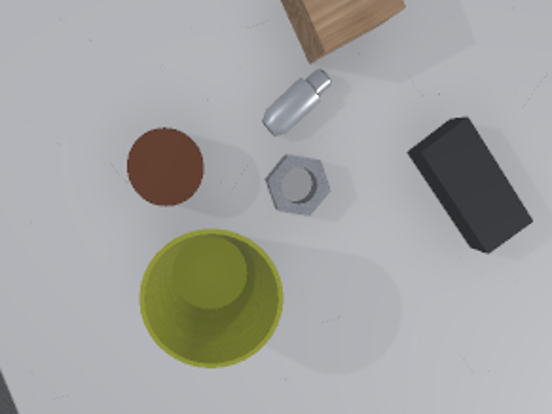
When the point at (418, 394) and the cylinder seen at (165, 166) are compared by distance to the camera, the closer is the cylinder seen at (165, 166).
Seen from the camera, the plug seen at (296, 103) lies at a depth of 40.0 cm.
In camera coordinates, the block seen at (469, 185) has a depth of 41.2 cm.
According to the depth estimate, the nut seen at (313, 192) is 41.3 cm from the camera.
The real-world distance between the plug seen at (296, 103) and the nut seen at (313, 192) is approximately 6.1 cm.
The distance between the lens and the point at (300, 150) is 42.4 cm.
